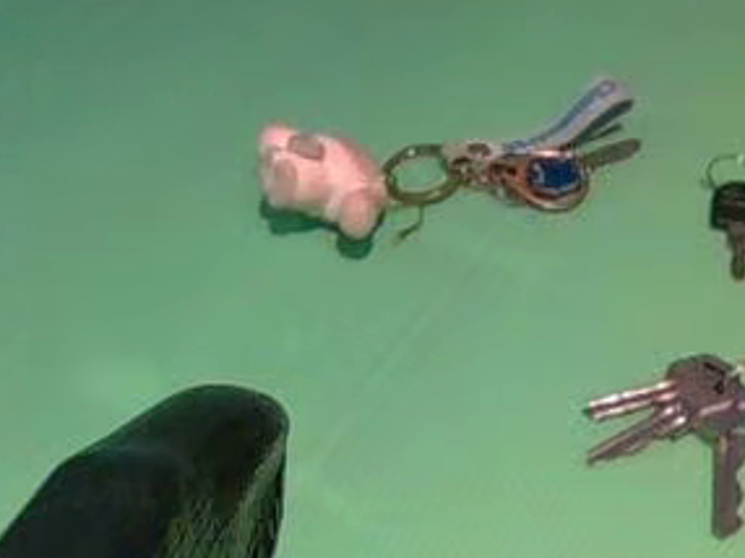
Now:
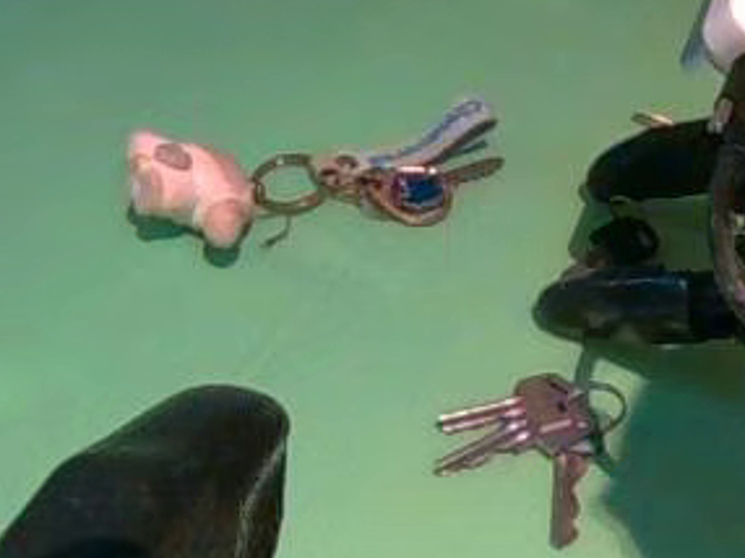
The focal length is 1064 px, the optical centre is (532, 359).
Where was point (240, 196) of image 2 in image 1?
[374, 186]
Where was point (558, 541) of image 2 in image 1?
[721, 530]
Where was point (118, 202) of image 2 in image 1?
[252, 196]
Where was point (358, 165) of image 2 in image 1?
[491, 152]
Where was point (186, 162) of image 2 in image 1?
[319, 153]
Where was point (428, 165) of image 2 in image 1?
[563, 149]
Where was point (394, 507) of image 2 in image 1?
[544, 499]
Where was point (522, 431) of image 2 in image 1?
[678, 415]
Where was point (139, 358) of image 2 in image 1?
[276, 352]
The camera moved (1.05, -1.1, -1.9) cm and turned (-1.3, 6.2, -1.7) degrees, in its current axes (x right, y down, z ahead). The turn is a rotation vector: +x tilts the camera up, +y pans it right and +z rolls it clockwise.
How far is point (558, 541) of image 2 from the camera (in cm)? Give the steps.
In image 1: (721, 530)
Lens distortion: small
Without the rotation = (721, 530) rotated by (1.3, -6.2, 1.7) degrees = (599, 507)
Shift in x = 599 - 558 = 41 px
Pixels from centre = 599 - 532 = 67 px
Depth = (focal length * move right - pixels from centre * move ahead) / shift = (1064 * 1.05 - 67 * (-1.9)) / 41 = (1117.2 - (-127.3)) / 41 = 1244.5 / 41 = 30.4 cm
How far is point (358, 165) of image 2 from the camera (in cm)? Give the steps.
In image 1: (491, 152)
Lens distortion: small
Without the rotation = (491, 152) rotated by (1.3, -6.2, 1.7) degrees = (381, 122)
Shift in y = 122 - 165 = -43 px
Pixels from centre = 122 - 359 = -237 px
Depth = (focal length * move down - pixels from centre * move ahead) / shift = (1064 * (-1.1) - (-237) * (-1.9)) / (-43) = (-1170.4 - 450.3) / (-43) = -1620.7 / (-43) = 37.7 cm
